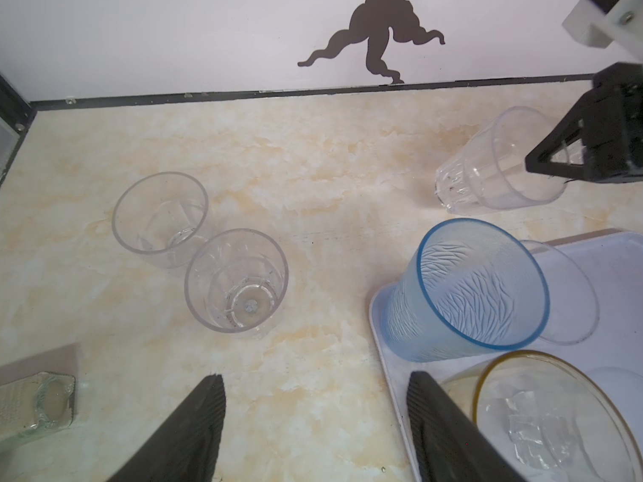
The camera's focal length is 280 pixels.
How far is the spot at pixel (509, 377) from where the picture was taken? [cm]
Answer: 16.3 centimetres
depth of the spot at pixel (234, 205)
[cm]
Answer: 36.7 centimetres
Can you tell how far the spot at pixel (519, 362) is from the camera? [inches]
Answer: 6.5 inches
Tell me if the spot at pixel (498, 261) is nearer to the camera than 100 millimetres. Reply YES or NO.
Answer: NO
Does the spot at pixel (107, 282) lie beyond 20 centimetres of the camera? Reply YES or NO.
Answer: YES
